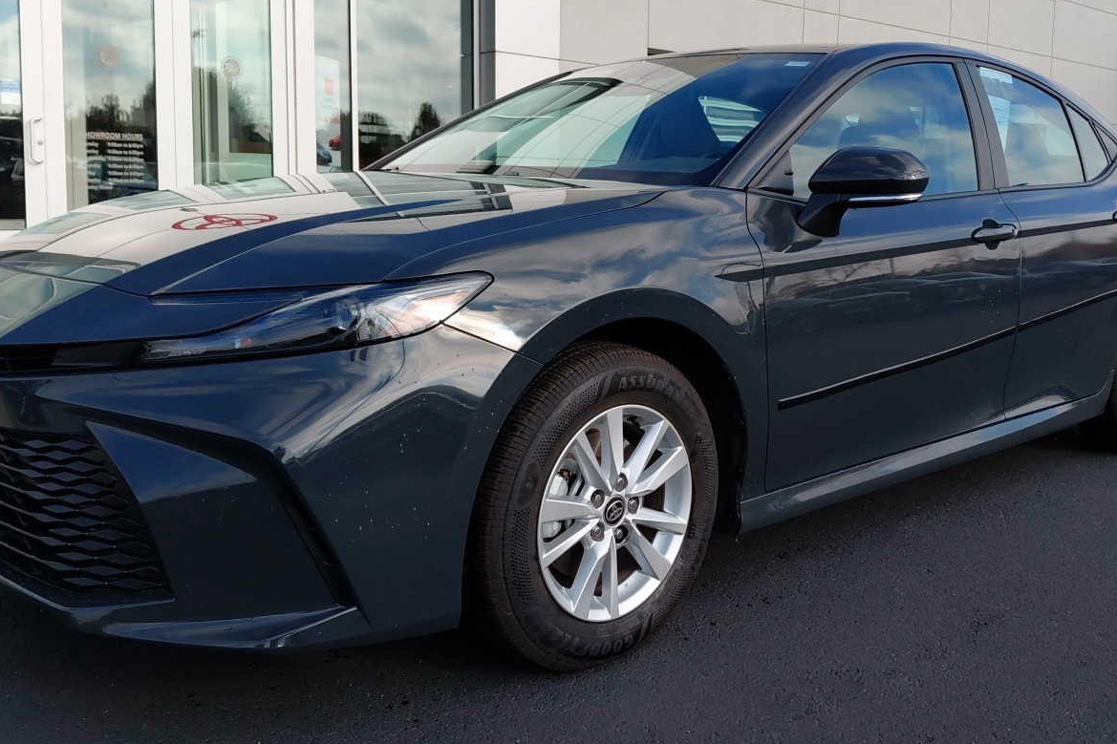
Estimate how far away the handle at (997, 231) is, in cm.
324.0
